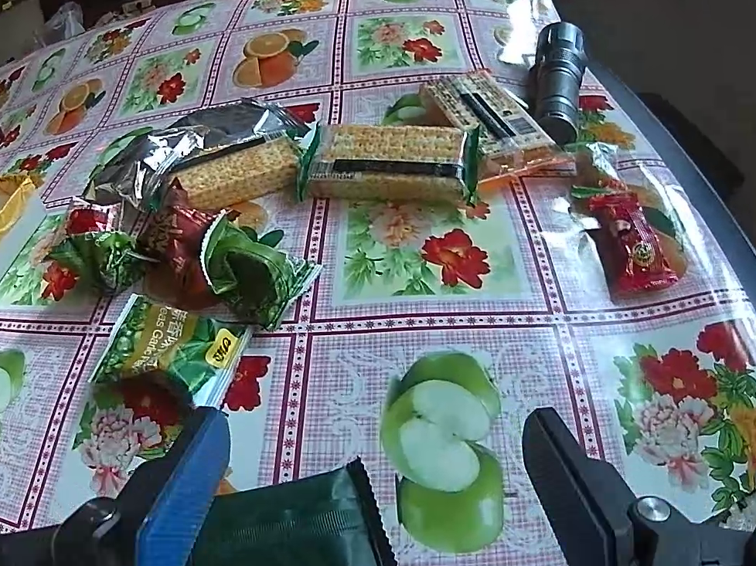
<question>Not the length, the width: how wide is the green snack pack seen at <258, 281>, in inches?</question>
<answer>1.4 in.</answer>
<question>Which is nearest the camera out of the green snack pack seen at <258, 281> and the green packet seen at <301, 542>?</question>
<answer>The green packet.</answer>
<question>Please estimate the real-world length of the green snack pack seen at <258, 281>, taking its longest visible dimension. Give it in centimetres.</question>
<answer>5.3 cm.</answer>
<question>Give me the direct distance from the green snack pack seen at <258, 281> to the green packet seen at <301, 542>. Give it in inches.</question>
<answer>4.7 in.</answer>
